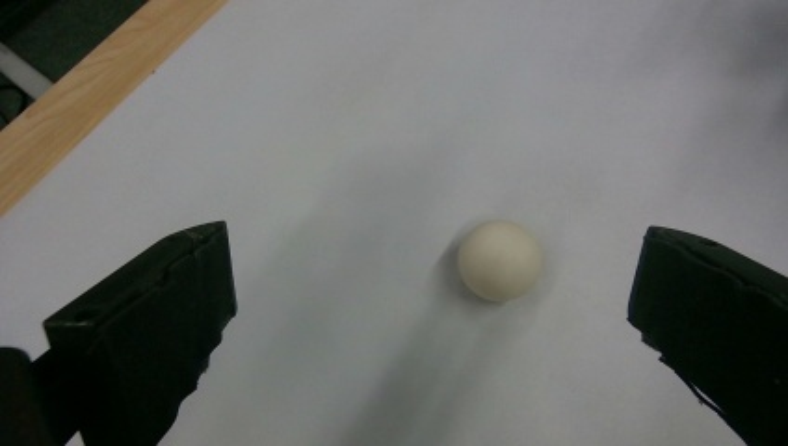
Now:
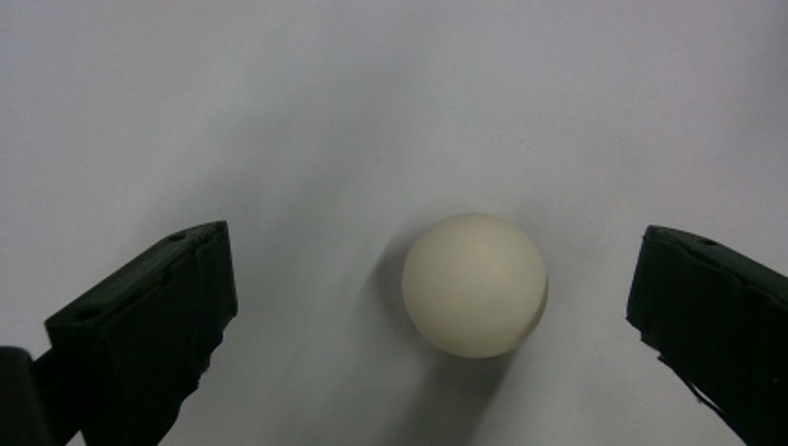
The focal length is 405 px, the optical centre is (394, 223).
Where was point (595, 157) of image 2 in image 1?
[581, 197]
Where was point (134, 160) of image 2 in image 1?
[303, 189]
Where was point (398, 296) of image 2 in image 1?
[455, 273]
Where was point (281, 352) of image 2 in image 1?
[384, 301]
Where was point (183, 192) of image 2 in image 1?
[330, 208]
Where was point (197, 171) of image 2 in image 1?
[339, 197]
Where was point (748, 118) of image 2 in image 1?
[683, 177]
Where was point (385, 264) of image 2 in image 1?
[448, 254]
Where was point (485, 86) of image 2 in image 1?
[513, 154]
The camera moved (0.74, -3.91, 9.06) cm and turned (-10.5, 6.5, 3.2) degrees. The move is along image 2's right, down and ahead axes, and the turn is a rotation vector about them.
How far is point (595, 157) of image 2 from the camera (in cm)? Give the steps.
In image 1: (581, 197)
Lens distortion: small
With the camera's turn undone = (581, 197) rotated by (10.5, -6.5, -3.2) degrees = (529, 114)
Shift in x = 529 - 595 = -66 px
Pixels from centre = 529 - 394 = 135 px
Depth = (focal length * move right - pixels from centre * move ahead) / shift = (405 * 0.74 - 135 * 9.06) / (-66) = (299.7 - 1223.1) / (-66) = -923.4 / (-66) = 14.0 cm
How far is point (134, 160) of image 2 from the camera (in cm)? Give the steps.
In image 1: (303, 189)
Lens distortion: small
With the camera's turn undone = (303, 189) rotated by (10.5, -6.5, -3.2) degrees = (245, 117)
Shift in x = 245 - 134 = 111 px
Pixels from centre = 245 - 394 = -149 px
Depth = (focal length * move right - pixels from centre * move ahead) / shift = (405 * 0.74 - (-149) * 9.06) / 111 = (299.7 - (-1349.94)) / 111 = 1649.64 / 111 = 14.9 cm
